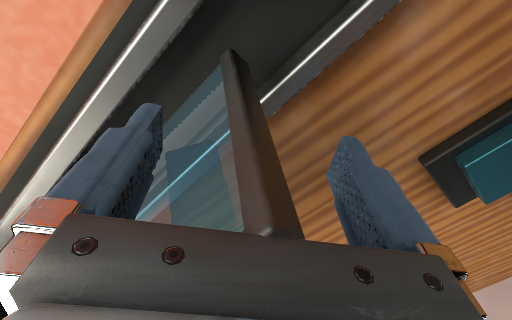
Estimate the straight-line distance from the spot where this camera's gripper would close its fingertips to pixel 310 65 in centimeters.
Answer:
6.6

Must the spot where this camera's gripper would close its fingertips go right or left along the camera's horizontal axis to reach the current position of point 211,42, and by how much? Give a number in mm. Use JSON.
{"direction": "left", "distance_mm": 25}

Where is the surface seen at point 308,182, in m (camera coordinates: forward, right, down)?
(0.276, 0.052, 0.022)

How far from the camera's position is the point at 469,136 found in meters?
0.250

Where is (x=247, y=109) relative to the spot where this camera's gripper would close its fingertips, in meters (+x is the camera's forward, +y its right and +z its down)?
(-0.044, -0.001, -0.011)

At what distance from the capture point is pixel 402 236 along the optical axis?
9.3 cm

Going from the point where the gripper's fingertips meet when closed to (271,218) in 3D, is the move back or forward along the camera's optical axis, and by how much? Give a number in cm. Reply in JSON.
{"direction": "back", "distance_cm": 8.4}

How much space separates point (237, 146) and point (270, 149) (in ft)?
0.040

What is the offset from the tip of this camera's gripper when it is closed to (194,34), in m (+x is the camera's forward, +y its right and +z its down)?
(0.016, -0.035, -0.067)

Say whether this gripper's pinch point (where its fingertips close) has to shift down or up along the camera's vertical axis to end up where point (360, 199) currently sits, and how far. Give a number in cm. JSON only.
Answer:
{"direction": "down", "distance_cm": 2.7}

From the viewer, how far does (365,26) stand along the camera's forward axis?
0.539 ft

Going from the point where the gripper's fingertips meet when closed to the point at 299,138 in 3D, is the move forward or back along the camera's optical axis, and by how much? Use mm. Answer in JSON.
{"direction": "forward", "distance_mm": 83}

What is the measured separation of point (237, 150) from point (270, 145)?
0.014m

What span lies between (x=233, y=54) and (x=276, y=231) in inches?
4.51

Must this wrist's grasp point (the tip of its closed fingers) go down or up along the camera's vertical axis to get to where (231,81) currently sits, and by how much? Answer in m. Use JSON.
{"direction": "up", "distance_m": 0.027}

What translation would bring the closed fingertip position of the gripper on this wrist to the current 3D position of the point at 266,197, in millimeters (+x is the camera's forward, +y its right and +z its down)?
(-79, 5, 19)

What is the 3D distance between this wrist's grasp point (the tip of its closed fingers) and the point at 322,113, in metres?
0.094

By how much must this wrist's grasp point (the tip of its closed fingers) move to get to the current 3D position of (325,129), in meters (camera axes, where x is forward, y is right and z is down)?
(0.081, 0.061, -0.016)

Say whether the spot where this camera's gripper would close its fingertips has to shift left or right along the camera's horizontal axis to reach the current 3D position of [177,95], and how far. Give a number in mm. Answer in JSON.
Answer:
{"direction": "left", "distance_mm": 52}

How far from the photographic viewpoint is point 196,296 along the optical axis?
53mm
